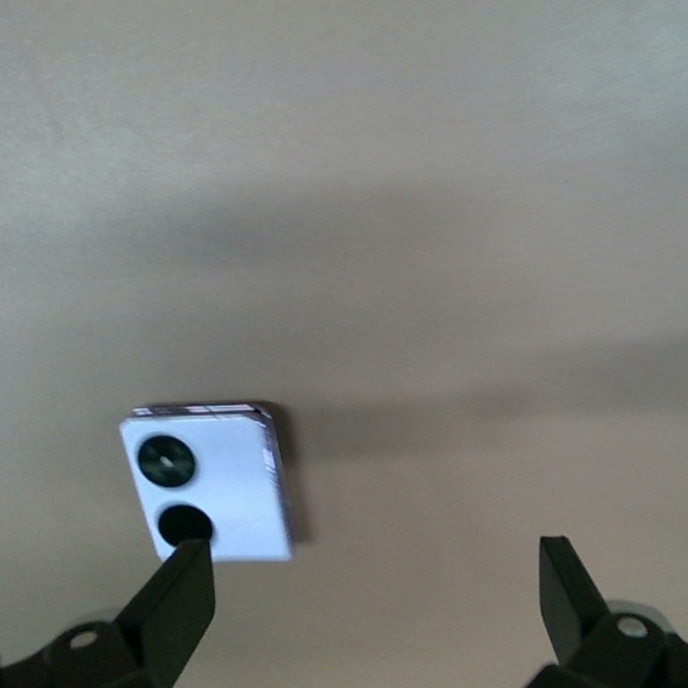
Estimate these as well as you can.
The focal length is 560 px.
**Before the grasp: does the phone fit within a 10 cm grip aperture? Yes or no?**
Yes.

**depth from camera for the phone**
Its depth is about 26.5 cm.

